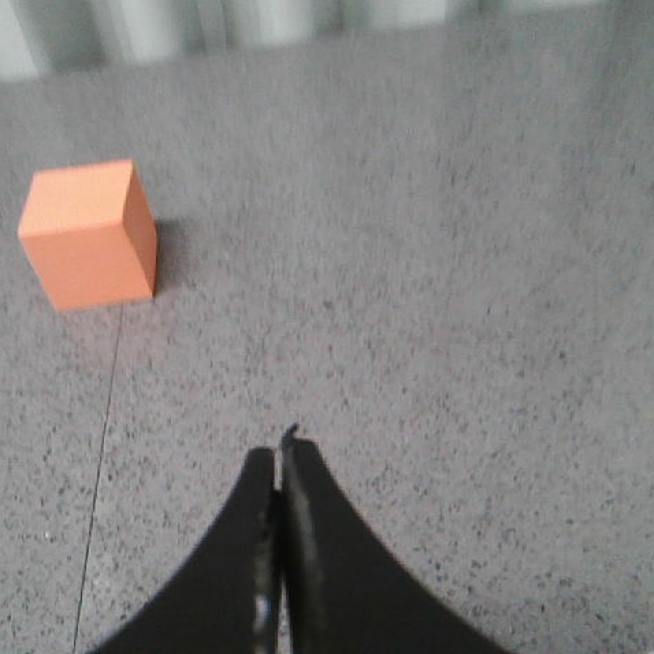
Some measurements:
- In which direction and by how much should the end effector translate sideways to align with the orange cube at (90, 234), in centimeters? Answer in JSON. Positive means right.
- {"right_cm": -10.4}
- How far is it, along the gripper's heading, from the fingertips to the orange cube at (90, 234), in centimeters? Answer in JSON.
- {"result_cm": 26.6}
